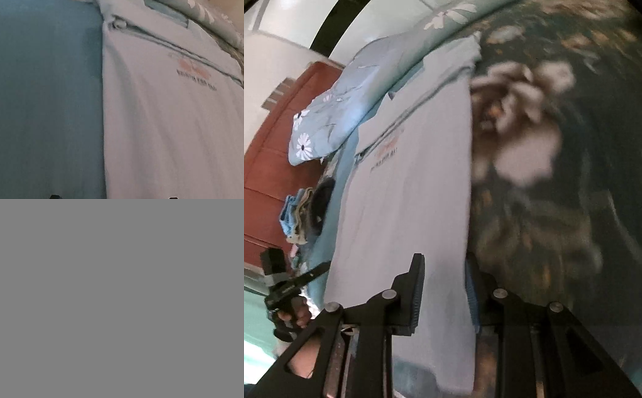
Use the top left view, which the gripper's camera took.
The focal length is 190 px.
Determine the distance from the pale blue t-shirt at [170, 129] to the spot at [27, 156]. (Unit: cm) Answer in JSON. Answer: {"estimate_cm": 13.4}
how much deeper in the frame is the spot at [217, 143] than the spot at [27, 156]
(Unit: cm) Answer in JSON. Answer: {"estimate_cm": 9.5}
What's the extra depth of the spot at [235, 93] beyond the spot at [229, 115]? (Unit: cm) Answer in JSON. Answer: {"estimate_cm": 7.5}
